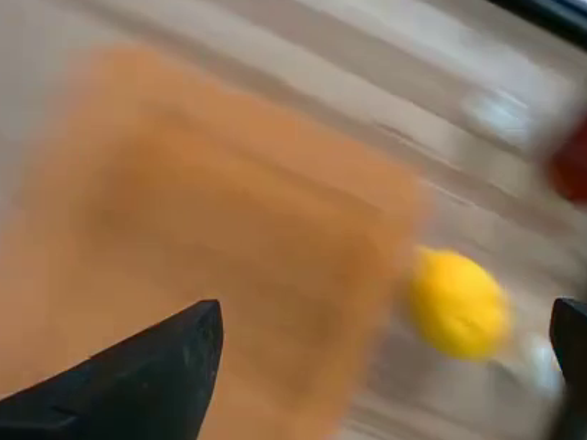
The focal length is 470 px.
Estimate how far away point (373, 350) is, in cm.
29.8
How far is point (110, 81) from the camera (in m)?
0.289
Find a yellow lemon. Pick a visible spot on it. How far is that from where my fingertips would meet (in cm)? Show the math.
Where the fingertips would meet: at (398, 320), depth ≈ 10.9 cm
Yellow lemon: at (461, 311), depth ≈ 26.8 cm
Forward = object depth − fingertip depth = 26.8 − 10.9 = 15.9 cm
Right of the fingertips ≈ 5.1 cm
Down from the fingertips ≈ 2.2 cm
Total distance = √(forward² + right² + down²) = √(15.9² + 5.1² + 2.2²) = 16.8 cm
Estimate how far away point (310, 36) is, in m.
0.311
